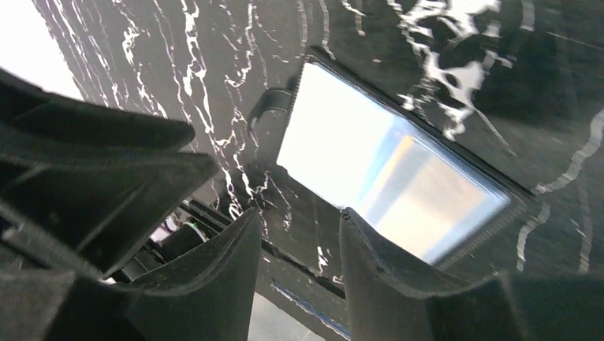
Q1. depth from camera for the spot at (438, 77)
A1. Maybe 177 millimeters.

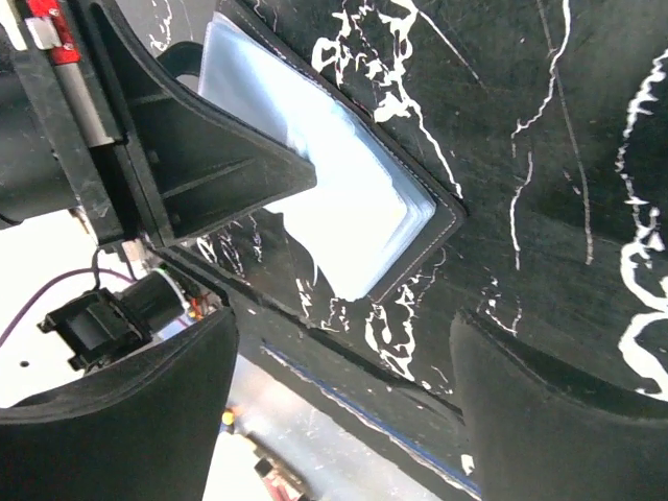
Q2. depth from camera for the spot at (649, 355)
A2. Maybe 169 millimeters.

